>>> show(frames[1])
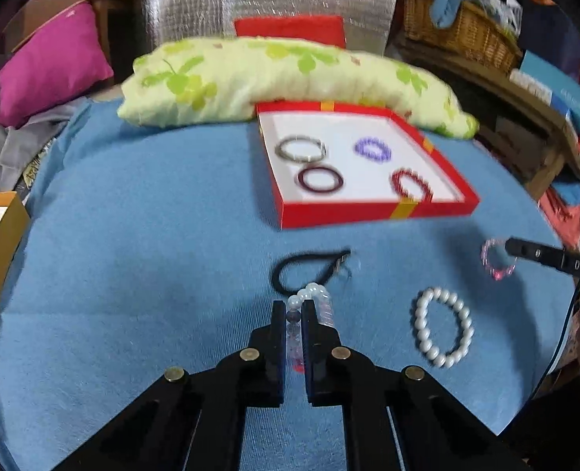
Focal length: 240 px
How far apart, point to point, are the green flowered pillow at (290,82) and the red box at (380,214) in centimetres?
25.6 centimeters
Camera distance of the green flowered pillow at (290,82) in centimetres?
32.3 centimeters
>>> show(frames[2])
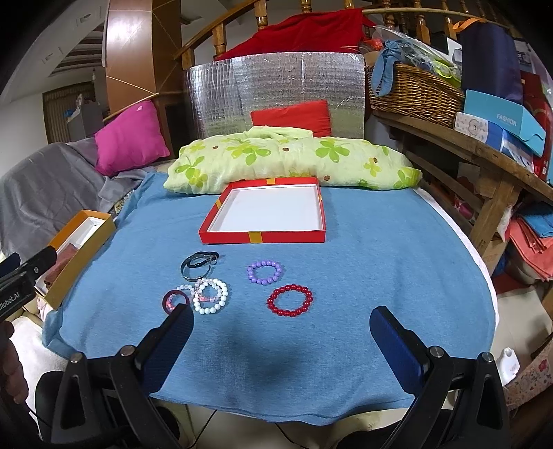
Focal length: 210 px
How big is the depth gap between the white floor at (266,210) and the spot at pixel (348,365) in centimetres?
28.4 centimeters
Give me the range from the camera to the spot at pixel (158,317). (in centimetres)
30.6 centimeters
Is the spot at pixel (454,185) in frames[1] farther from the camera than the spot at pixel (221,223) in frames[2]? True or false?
false
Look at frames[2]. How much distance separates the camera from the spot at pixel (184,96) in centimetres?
92.8 centimeters
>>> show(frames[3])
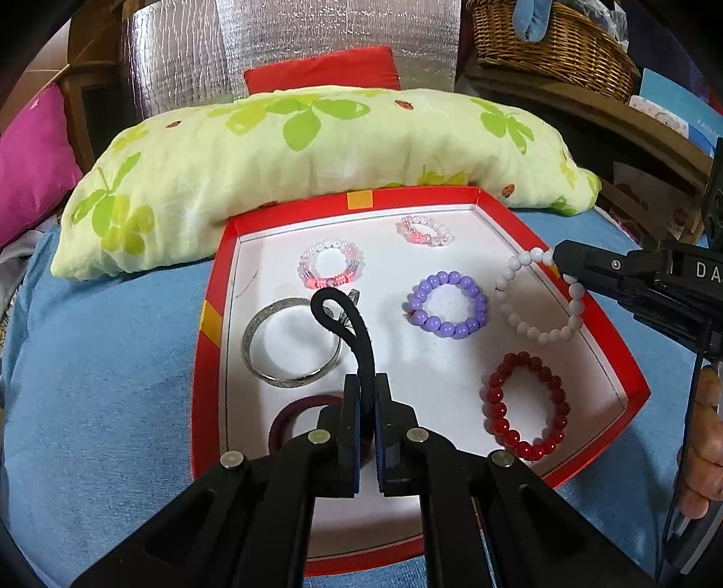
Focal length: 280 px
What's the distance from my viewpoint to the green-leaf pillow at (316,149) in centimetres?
19.0 centimeters
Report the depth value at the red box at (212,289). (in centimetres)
16.8 centimeters
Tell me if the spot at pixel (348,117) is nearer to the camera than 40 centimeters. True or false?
true
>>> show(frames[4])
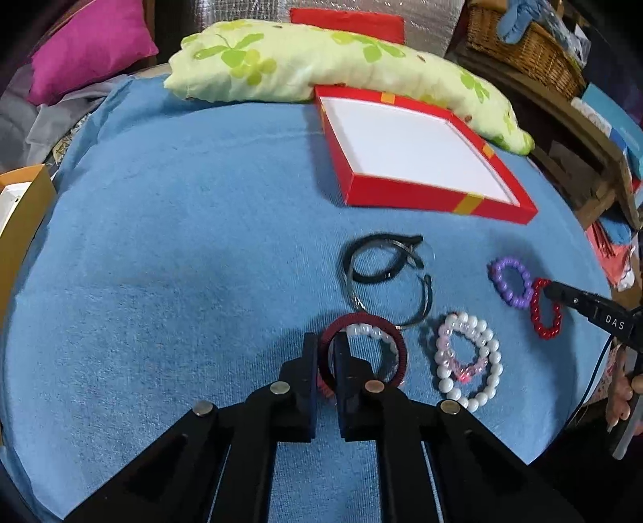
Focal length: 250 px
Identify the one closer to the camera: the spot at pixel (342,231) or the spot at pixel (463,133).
the spot at pixel (342,231)
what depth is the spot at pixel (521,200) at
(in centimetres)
24.2 centimeters
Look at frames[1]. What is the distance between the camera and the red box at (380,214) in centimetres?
22.4 centimeters
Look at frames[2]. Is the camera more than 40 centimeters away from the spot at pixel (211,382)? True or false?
false
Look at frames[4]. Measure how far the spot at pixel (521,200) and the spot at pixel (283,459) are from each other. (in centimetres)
38.2 centimeters
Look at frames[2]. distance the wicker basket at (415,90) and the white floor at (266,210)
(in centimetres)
72.0 centimeters
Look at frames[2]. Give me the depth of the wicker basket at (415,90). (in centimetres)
50.8 centimeters
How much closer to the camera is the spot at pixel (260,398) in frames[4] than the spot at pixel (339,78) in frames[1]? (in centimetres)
26.4 centimeters
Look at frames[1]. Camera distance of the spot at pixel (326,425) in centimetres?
11.7 centimeters
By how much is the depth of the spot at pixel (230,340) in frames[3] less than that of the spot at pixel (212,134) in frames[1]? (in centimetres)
17.3 centimeters
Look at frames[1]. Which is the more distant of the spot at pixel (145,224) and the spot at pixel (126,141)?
the spot at pixel (126,141)
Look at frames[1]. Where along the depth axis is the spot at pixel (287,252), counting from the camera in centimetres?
20.2 centimeters
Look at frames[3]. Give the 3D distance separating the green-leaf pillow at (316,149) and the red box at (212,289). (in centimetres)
13.2 centimeters
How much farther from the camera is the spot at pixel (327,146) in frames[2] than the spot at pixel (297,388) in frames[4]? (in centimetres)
49.7 centimeters
